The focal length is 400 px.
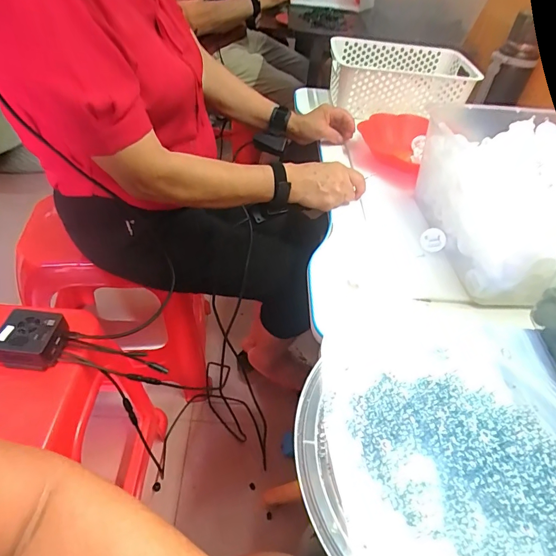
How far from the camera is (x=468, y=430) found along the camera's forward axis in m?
0.31

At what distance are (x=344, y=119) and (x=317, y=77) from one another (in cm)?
37.1

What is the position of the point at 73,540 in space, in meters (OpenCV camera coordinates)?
(-0.120, 0.154, 0.232)

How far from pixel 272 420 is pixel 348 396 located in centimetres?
76.2

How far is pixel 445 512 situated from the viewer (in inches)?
11.08

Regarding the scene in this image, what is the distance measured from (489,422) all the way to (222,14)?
1171 mm

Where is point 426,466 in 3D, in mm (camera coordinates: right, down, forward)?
(110, 140, 301)

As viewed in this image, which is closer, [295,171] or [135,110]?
[135,110]

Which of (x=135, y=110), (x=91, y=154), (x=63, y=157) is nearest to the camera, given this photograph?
(x=135, y=110)

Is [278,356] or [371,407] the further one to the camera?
[278,356]

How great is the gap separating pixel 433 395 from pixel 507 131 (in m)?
0.48

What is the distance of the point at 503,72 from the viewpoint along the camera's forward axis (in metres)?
0.84

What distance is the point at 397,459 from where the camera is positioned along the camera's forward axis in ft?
0.99

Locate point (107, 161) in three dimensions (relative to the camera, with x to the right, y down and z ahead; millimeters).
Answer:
(-219, -149, 511)

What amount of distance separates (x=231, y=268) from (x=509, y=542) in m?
0.54

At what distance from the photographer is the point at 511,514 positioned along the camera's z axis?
28.1 centimetres

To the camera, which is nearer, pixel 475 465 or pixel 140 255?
pixel 475 465

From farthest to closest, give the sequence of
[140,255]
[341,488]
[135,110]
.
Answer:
[140,255]
[135,110]
[341,488]

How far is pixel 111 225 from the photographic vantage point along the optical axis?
26.05 inches

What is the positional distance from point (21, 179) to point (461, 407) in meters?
2.10

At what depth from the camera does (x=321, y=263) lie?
545mm

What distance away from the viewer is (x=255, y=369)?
1120mm

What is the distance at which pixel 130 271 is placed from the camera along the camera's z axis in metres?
0.72
